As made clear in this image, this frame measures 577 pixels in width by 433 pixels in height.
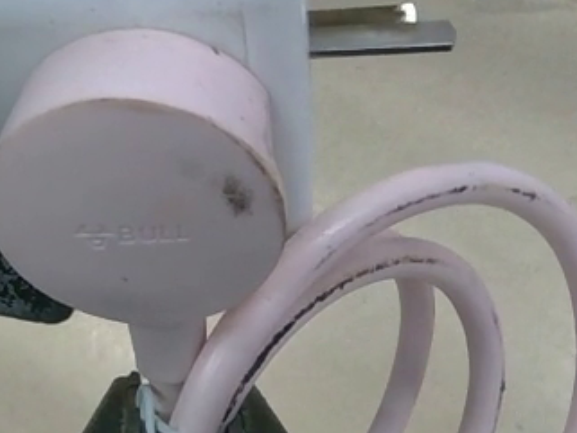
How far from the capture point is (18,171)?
0.281 feet

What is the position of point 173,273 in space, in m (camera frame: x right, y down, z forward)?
(-0.014, 0.007, 0.094)

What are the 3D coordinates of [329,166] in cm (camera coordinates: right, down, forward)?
(1.5, -1.9, 30.9)

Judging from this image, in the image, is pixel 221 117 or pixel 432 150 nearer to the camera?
pixel 221 117

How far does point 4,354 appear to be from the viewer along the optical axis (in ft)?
0.956

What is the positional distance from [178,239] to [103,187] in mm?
11

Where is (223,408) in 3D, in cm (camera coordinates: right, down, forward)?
(-0.9, 2.7, 10.8)

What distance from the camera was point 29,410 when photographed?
0.279 m

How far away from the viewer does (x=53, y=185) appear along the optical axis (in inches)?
3.41

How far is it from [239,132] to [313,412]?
0.194m

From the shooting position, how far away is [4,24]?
90 mm

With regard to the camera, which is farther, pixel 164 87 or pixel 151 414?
pixel 151 414

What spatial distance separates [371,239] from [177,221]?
1.76 inches

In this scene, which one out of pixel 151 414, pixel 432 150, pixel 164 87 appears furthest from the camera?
pixel 432 150

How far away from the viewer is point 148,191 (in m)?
0.087

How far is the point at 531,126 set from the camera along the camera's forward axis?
0.995ft

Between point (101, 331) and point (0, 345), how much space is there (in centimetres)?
4.2

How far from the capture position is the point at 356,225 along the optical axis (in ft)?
0.390

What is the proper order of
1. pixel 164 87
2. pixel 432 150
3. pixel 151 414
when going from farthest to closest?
1. pixel 432 150
2. pixel 151 414
3. pixel 164 87

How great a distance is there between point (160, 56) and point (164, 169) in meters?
0.013

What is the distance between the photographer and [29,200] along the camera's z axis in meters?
0.088
